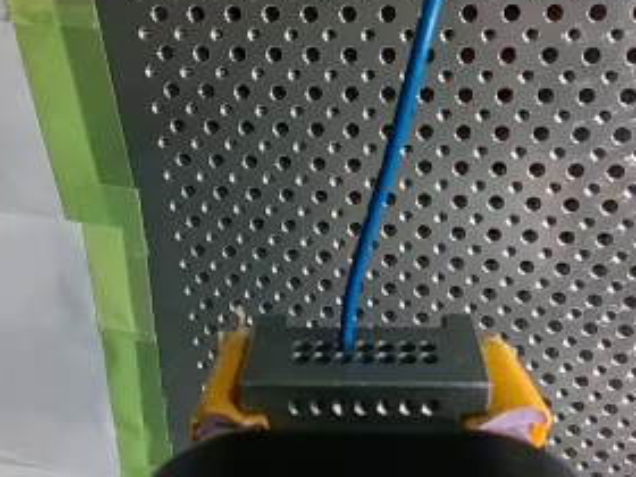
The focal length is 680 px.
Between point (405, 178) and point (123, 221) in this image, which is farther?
point (123, 221)

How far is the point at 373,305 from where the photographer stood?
0.426 metres

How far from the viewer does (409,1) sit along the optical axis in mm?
339

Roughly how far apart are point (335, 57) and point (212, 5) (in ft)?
0.223

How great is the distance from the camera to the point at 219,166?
15.84 inches

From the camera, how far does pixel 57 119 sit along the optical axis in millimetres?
409

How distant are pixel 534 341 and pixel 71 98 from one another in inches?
12.16

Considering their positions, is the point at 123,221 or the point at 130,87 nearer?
the point at 130,87

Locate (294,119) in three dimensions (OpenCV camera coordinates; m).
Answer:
(-0.013, -0.066, 0.379)

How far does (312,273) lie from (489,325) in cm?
11.5

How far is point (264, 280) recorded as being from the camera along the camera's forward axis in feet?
1.432

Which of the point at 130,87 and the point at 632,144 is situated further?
the point at 130,87

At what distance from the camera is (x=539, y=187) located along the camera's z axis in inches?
14.52

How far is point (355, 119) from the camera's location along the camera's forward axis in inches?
14.66

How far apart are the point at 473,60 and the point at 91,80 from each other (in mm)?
210

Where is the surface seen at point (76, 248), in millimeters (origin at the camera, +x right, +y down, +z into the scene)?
(-155, 7, 451)

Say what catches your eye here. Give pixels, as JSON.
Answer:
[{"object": "blue cable", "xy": [387, 182]}, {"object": "dark grey connector", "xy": [366, 366]}]

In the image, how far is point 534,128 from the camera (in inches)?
13.98
